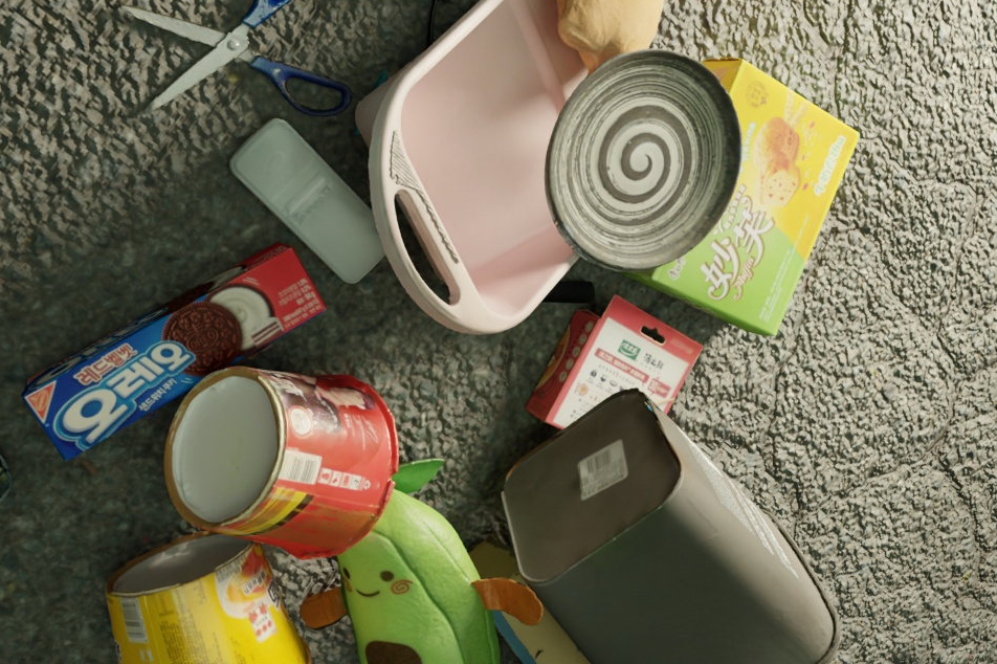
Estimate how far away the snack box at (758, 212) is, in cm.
87.3
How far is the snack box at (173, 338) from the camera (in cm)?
69.0
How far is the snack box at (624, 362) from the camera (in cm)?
86.5
